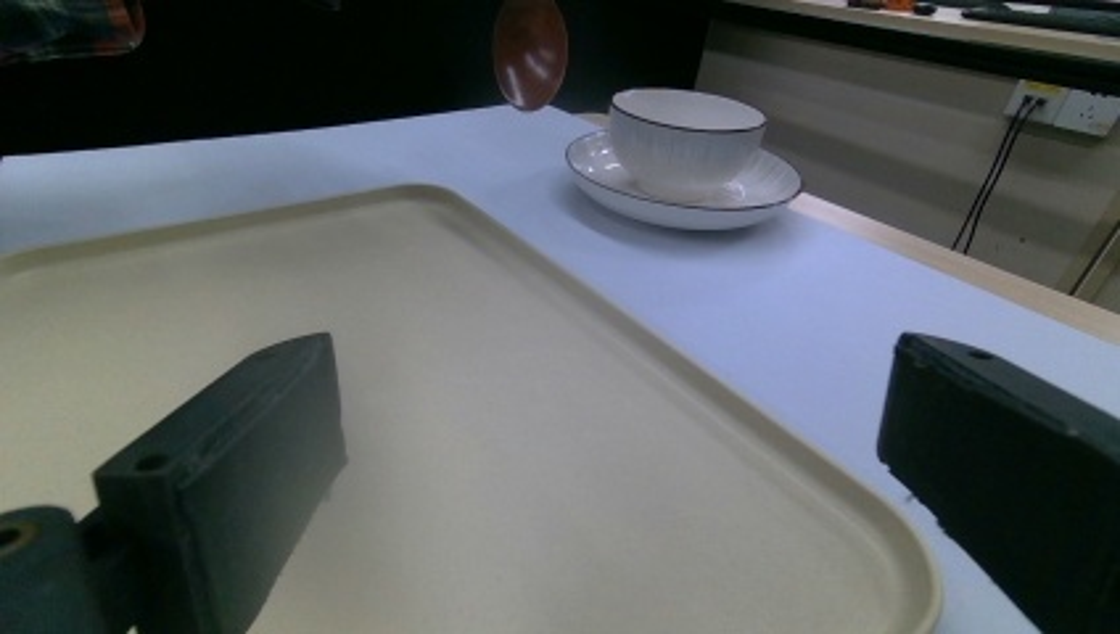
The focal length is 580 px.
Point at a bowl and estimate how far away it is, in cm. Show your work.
Position in the image: (685, 133)
Edges: (612, 136), (750, 156)
Span in the image = sqrt((750 - 612)^2 + (156 - 136)^2) = 139 px
Real span ≈ 9.7 cm
Distance = focal length * real span / span in the image = 580 * 9.7 / 139 = 40.5 cm
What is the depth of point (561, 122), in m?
0.619
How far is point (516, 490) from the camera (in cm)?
21.3
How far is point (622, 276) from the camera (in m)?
0.356
